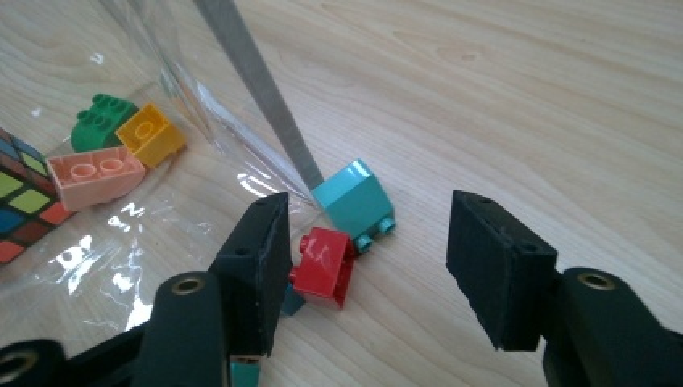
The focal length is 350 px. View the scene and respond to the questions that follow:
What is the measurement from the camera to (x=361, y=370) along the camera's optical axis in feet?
0.545

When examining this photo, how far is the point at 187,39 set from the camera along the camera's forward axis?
0.308 metres

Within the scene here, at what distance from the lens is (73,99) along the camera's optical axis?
29.4 cm

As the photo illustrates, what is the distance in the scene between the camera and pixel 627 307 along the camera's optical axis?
61 mm

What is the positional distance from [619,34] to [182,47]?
0.335 meters

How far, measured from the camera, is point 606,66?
0.226 m

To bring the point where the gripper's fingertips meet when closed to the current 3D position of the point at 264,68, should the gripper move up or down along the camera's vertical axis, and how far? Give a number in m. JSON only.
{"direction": "up", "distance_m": 0.049}

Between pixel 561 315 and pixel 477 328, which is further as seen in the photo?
pixel 477 328

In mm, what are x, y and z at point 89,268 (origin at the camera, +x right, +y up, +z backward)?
(-155, -46, -214)

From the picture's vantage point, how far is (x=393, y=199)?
0.206 m

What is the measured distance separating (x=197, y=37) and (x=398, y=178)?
22.8 cm

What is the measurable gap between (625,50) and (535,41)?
0.180 feet

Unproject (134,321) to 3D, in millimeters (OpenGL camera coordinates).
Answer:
(-115, -71, -194)

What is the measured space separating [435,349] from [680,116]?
0.642 ft

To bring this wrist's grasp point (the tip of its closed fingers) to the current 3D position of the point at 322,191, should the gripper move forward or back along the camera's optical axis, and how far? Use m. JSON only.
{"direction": "forward", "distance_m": 0.066}

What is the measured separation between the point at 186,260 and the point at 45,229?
0.104 meters

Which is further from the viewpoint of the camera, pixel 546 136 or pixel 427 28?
pixel 427 28

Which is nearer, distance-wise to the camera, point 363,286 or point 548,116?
point 363,286

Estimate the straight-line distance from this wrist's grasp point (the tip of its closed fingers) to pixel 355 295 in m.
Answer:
0.085

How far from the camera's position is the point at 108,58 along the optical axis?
0.313 metres

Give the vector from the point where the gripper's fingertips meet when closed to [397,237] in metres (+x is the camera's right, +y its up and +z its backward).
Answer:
(0.022, -0.018, -0.082)

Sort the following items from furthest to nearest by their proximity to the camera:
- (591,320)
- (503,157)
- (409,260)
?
(503,157) → (409,260) → (591,320)

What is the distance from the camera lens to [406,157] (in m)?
0.217

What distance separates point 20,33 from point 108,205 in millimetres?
272

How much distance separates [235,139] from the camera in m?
0.245

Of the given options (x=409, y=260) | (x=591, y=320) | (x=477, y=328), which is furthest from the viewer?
(x=409, y=260)

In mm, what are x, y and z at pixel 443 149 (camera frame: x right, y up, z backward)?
(64, 28, -216)
